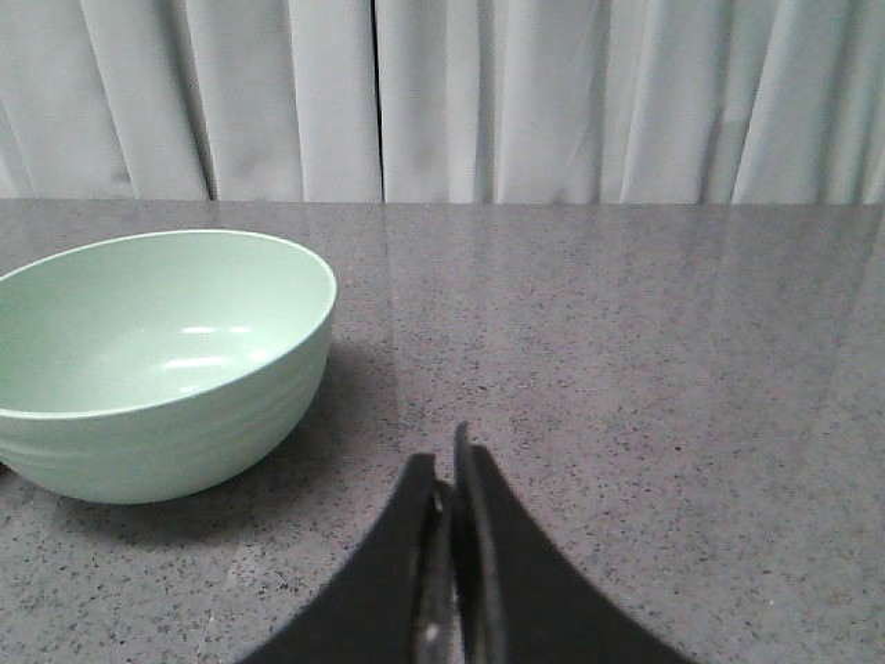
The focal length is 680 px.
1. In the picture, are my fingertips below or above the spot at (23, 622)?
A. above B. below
A
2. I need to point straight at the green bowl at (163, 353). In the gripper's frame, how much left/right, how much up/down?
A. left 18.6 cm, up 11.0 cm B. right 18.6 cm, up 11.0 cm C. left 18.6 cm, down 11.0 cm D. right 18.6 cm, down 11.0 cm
C
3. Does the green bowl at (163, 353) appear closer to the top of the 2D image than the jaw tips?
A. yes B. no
A
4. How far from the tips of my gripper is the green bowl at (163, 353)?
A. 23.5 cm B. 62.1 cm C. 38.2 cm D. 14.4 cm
C
